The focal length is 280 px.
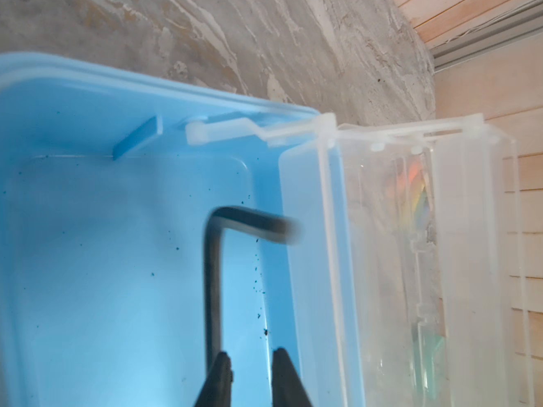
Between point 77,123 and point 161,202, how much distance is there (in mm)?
65

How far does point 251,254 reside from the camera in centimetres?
19.9

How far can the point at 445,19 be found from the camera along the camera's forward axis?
0.52m

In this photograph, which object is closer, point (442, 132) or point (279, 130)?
point (279, 130)

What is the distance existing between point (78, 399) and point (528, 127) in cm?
68.1

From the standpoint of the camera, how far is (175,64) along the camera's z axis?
169 millimetres

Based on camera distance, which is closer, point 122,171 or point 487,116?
point 122,171

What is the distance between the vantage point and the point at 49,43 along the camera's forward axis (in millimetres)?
123

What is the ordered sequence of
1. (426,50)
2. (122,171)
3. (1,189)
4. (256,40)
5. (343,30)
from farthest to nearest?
(426,50) > (343,30) > (256,40) > (122,171) > (1,189)

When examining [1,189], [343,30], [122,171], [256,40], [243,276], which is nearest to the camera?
[1,189]

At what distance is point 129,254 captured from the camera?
139 mm

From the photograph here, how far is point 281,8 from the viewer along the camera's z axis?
24.4 cm

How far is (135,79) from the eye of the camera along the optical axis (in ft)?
0.27

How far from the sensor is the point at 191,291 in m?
0.16

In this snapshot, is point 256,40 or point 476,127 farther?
point 256,40

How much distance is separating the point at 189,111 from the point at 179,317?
11.2 cm

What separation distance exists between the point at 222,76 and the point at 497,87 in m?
0.57

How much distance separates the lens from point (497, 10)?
1.656 ft

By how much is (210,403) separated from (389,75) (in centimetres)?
43.2

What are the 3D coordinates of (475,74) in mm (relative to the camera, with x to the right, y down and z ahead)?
(384, -228, 562)

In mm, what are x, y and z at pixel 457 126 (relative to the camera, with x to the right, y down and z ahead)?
(91, -35, 145)

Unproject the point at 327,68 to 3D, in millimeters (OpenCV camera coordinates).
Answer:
(55, -128, 290)

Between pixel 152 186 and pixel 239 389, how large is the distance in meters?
0.14
